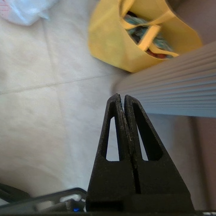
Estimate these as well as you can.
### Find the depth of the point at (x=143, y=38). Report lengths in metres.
0.532 m.

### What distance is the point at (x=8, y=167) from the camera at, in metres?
0.711 m.

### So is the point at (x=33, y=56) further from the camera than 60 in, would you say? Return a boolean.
False

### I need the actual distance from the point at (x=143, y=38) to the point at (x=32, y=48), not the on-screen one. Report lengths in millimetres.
429 mm.

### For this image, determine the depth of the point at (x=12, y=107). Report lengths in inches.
28.1 in.

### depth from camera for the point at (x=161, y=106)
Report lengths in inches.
20.6 in.

